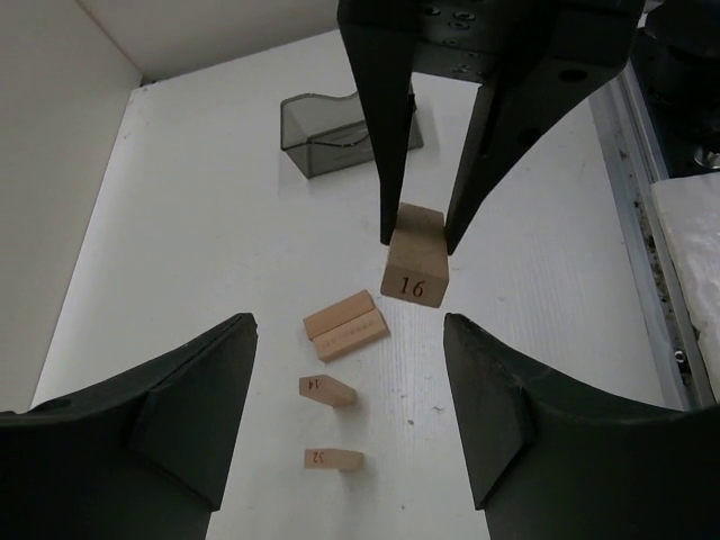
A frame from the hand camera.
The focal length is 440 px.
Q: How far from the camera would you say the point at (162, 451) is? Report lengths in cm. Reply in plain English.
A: It's roughly 8.3 centimetres from the lens.
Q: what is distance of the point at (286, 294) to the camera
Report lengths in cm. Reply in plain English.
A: Somewhere near 49.8 centimetres.
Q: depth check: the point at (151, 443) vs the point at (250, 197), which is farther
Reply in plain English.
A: The point at (250, 197), I'd say.
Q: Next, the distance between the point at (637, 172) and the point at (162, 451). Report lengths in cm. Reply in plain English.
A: approx 48.7 centimetres
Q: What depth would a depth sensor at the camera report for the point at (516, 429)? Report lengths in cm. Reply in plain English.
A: Somewhere near 7.7 centimetres.
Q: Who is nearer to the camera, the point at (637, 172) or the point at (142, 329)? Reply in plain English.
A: I'd say the point at (637, 172).
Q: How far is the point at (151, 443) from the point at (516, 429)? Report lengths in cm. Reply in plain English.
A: 6.5 centimetres
